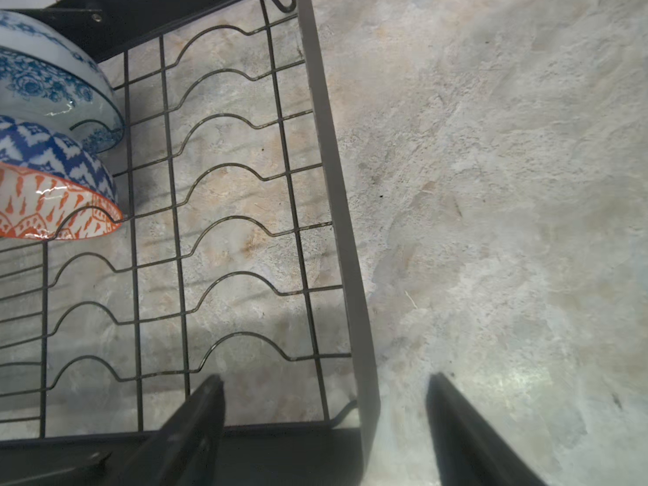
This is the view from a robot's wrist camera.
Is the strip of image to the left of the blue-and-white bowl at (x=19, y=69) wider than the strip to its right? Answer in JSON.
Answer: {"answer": "no"}
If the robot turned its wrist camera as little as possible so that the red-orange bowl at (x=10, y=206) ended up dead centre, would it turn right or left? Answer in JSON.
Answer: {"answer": "left"}
